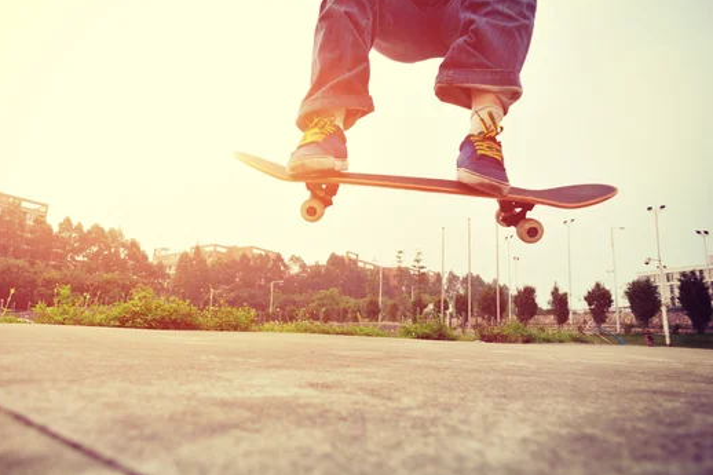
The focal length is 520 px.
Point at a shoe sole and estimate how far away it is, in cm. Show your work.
Location: (315, 165)
Opposite edges: (286, 168), (347, 163)
Size in the image = √((347 - 286)² + (168 - 163)²) = 61 px
Physical size ≈ 12.7 cm
Depth = focal length × physical size / size in the image = 520 × 12.7 / 61 = 108.3 cm
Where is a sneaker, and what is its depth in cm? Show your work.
Location: (483, 163)
Opposite edges: (476, 134), (493, 194)
Size in the image = √((493 - 476)² + (194 - 134)²) = 62 px
Physical size ≈ 13.3 cm
Depth = focal length × physical size / size in the image = 520 × 13.3 / 62 = 111.5 cm
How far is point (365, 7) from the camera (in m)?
1.118
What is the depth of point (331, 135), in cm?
109.3
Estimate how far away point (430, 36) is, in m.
1.296
